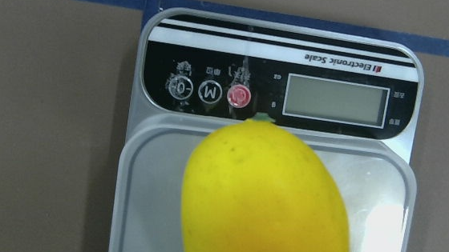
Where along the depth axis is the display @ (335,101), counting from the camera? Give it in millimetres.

About 197 millimetres.

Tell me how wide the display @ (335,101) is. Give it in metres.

About 0.021 metres.

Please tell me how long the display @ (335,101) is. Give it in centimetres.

About 5.5 centimetres.

